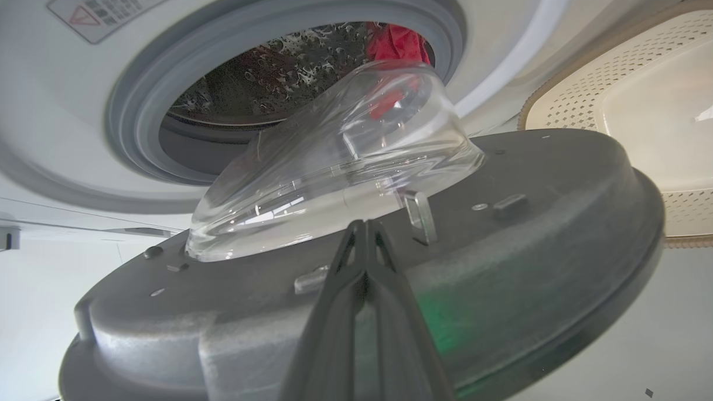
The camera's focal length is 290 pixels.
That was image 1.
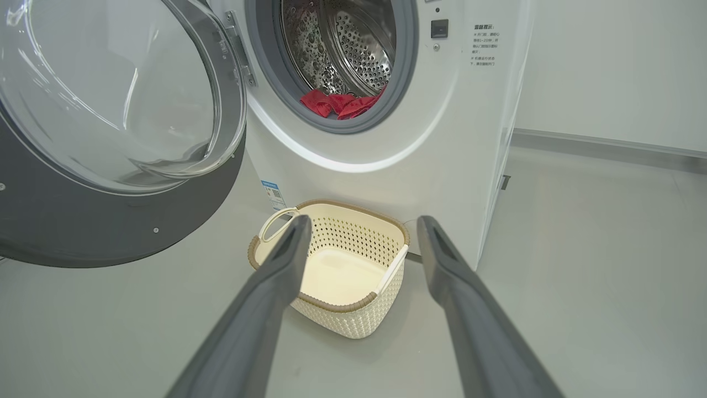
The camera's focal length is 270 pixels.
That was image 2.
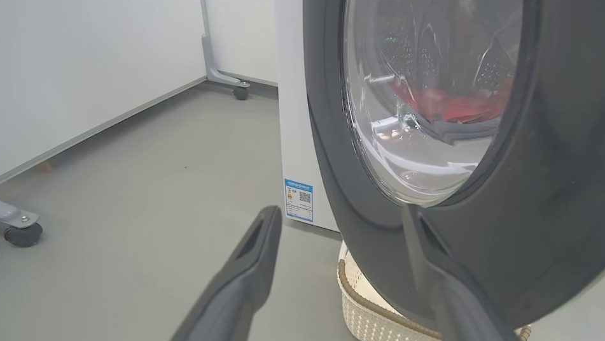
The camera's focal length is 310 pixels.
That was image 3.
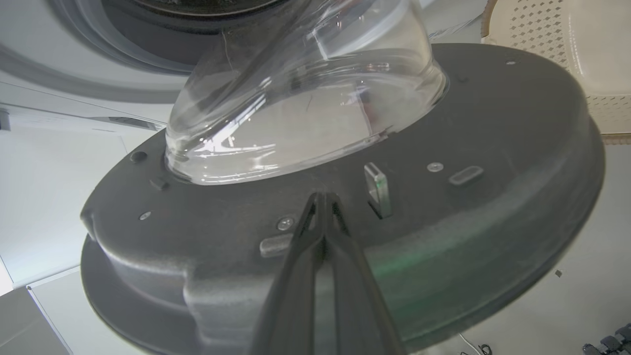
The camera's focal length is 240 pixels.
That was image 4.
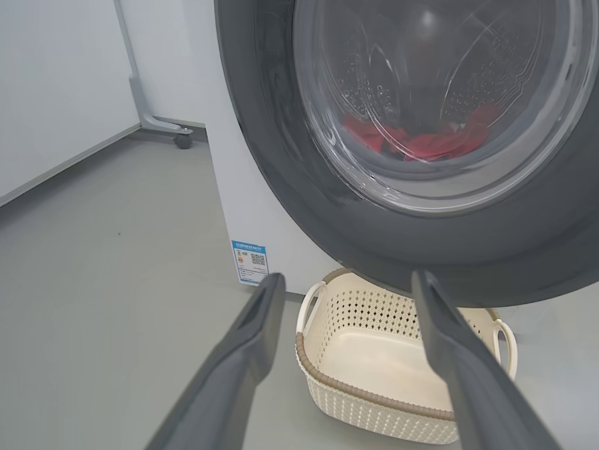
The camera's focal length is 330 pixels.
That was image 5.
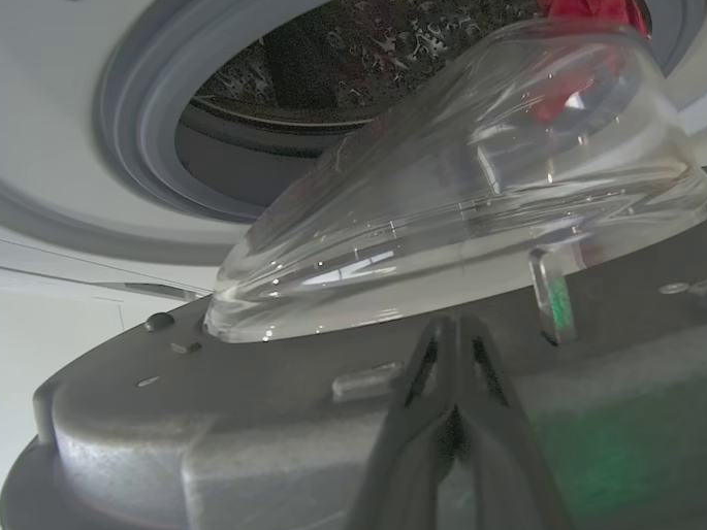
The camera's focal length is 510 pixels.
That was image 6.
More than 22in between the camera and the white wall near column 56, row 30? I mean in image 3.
yes
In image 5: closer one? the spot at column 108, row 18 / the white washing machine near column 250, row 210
the white washing machine near column 250, row 210
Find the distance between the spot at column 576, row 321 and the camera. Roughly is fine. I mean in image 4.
approx. 18in
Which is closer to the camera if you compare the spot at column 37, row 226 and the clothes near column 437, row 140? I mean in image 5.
the clothes near column 437, row 140
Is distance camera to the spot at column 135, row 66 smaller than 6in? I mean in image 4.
no
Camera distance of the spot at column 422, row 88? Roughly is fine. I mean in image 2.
approx. 16in
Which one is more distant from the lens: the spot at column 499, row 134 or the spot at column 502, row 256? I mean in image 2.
the spot at column 502, row 256
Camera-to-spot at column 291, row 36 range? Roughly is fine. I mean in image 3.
approx. 19in
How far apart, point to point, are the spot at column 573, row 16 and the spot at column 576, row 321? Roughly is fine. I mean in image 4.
approx. 21in
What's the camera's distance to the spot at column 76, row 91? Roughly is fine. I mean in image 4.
approx. 9in
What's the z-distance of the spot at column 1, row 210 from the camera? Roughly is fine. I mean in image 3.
approx. 27in
